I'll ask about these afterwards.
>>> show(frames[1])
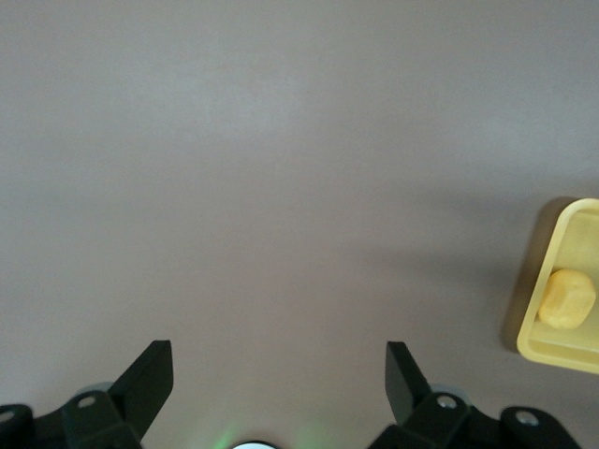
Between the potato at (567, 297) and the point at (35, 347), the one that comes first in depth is the potato at (567, 297).
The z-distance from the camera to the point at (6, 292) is 66.7 centimetres.
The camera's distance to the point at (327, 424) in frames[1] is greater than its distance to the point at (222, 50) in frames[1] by 12.5 centimetres.
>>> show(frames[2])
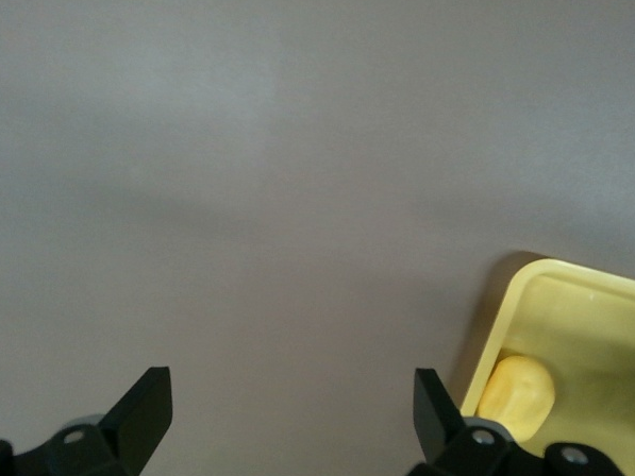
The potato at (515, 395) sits 41.1 centimetres from the camera.
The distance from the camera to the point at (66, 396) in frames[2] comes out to 53.7 centimetres.
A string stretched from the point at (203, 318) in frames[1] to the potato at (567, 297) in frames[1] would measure 57.0 centimetres.
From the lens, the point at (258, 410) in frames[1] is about 66.2 centimetres away.
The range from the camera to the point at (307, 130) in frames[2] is 41.9 centimetres.
